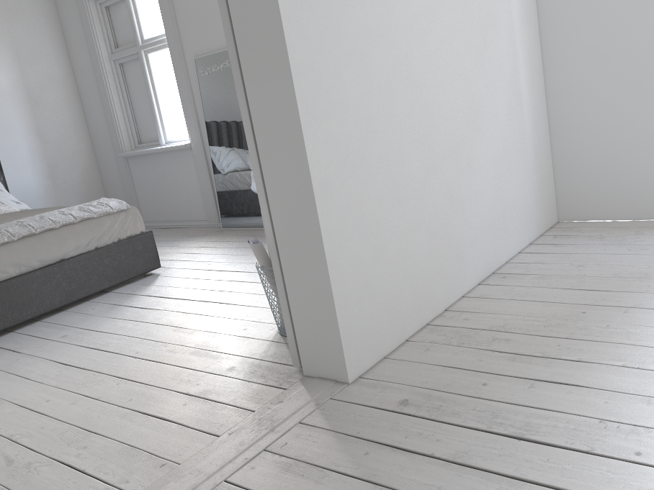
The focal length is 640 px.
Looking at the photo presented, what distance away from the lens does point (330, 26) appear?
7.45 ft

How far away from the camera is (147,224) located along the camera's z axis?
677 centimetres

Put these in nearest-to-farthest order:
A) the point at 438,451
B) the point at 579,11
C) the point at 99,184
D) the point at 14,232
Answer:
the point at 438,451, the point at 579,11, the point at 14,232, the point at 99,184

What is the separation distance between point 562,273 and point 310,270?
1.44 meters

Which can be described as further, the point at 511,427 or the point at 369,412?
the point at 369,412

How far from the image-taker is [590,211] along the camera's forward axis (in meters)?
3.93

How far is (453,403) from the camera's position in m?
2.11

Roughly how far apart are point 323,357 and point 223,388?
17.1 inches

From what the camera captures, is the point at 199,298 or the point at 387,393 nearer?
the point at 387,393

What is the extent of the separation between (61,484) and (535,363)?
1646 mm

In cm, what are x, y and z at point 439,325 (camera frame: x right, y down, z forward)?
(48, 35, 277)

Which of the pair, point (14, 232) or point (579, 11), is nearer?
point (579, 11)

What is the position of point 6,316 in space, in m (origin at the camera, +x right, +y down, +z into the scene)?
(-1.92, 0.43, 3.79)

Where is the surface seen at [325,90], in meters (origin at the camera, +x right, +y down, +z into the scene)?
(0.00, -0.55, 2.25)

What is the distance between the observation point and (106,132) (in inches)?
266

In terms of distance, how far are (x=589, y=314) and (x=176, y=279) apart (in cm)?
275

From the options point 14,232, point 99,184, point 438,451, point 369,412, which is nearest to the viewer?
point 438,451

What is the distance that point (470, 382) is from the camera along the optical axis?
7.30ft

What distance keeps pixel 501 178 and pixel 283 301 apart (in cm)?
154

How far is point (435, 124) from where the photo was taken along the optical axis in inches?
112

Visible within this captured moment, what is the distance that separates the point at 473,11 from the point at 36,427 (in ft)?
8.88

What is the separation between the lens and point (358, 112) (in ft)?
7.88

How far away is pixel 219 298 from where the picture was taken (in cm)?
373
